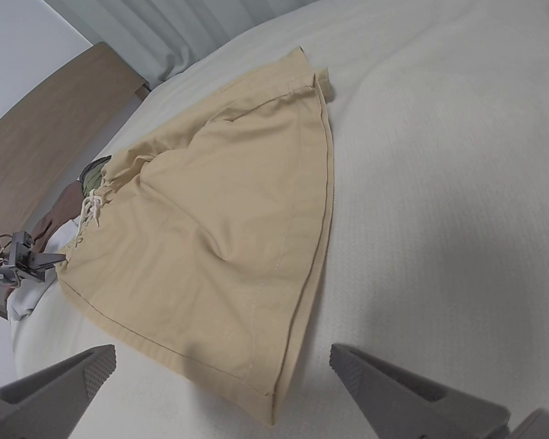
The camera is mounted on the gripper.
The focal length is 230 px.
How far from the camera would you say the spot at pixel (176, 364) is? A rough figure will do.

12 cm

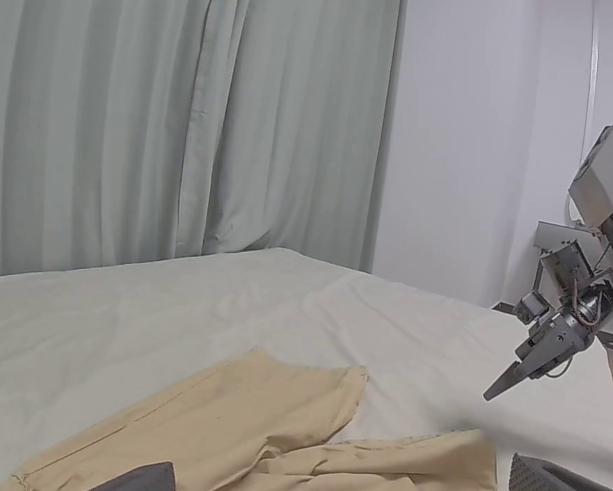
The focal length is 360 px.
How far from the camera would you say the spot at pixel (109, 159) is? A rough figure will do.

113 cm

